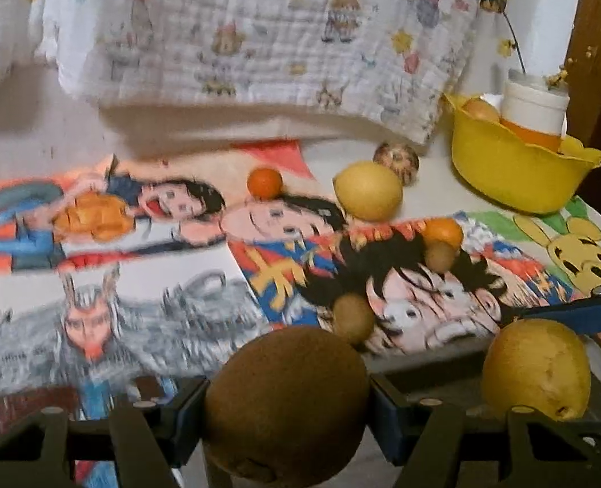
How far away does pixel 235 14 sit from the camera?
339mm

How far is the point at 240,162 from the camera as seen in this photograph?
17.28 inches

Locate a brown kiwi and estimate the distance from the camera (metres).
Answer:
(283, 388), 0.123 metres

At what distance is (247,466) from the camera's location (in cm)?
11.6

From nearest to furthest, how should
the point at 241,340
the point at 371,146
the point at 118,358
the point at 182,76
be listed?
the point at 118,358 → the point at 241,340 → the point at 182,76 → the point at 371,146

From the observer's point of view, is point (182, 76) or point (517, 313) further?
point (182, 76)

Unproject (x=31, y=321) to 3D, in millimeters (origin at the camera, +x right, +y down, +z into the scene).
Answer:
(-165, 44, 219)

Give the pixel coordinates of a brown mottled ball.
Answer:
[396, 158]

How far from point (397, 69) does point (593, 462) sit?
0.450 meters

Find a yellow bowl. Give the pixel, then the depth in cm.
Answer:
(517, 172), 42.5 cm

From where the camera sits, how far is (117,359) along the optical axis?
0.214 m

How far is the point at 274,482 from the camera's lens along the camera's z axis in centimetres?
11.7

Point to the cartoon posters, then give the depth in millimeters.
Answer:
[146, 314], 248 millimeters

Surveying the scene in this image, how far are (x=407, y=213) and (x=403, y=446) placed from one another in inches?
13.58

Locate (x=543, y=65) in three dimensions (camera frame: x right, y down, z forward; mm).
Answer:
(372, -282, 533)

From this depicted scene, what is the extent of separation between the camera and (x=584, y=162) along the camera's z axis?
0.385 m

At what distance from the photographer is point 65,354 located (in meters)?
0.207

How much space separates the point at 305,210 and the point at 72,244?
207mm

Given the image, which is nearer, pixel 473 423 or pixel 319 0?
pixel 473 423

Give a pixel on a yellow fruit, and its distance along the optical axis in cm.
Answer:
(369, 189), 36.9 cm

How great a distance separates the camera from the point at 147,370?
211 millimetres

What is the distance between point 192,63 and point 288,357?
11.74 inches
